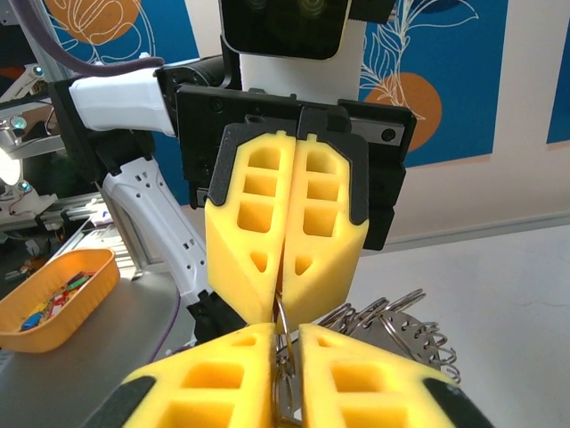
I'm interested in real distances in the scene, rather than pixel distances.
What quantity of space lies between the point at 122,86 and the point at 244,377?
0.329 meters

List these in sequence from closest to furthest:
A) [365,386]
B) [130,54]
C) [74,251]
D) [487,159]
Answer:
1. [365,386]
2. [130,54]
3. [487,159]
4. [74,251]

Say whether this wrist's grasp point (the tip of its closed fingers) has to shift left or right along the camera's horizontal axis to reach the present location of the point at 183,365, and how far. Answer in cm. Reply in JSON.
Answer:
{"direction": "left", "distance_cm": 2.1}

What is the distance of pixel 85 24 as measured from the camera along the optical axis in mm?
595

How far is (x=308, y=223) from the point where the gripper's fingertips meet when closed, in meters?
0.034

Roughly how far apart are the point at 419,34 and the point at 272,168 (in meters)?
0.618

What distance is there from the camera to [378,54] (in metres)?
0.621

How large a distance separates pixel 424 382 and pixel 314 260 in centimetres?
4.2

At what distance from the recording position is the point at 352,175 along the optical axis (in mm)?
115

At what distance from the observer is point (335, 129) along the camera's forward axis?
132 mm

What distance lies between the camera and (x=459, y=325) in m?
0.517

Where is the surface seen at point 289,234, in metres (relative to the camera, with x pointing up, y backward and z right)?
(-0.006, -0.101, 0.002)

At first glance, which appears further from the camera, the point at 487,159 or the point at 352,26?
the point at 487,159

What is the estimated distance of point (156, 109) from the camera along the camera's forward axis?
30.5cm

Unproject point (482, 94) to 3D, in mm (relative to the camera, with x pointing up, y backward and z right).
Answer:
(227, -656, 377)

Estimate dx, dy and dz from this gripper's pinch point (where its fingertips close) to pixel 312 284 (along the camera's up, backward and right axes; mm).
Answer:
(15, 0, 6)

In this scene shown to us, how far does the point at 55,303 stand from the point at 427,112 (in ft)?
2.767

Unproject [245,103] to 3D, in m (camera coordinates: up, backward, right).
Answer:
(0.044, -0.140, -0.015)

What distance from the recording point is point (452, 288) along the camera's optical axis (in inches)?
23.01

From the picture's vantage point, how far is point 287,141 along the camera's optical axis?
0.121 meters

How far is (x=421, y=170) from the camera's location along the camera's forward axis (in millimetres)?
731

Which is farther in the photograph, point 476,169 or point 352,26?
point 476,169

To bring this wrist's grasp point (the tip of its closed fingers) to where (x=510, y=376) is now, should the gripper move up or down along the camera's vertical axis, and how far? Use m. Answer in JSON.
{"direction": "down", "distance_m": 0.172}

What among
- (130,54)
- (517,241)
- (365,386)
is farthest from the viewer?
(517,241)

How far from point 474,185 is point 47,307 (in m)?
0.933

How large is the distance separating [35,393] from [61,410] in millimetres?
72

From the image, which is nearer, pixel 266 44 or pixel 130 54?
pixel 266 44
